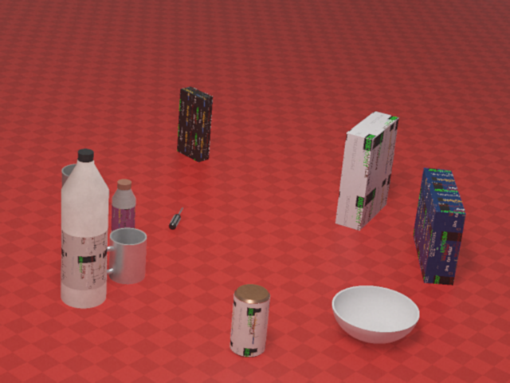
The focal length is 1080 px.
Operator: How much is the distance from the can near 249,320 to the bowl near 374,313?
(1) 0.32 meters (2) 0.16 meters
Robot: 1
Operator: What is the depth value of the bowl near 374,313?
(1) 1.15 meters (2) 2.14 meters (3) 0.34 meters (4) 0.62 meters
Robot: 2
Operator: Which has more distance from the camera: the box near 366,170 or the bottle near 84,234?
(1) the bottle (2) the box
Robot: 2
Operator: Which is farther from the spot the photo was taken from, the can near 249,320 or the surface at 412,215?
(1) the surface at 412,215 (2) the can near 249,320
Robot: 1
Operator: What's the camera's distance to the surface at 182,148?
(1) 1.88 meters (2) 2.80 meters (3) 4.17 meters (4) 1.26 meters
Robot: 2
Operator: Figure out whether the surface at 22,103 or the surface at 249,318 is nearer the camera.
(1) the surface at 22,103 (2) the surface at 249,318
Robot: 2
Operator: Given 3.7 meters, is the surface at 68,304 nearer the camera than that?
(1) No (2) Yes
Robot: 2
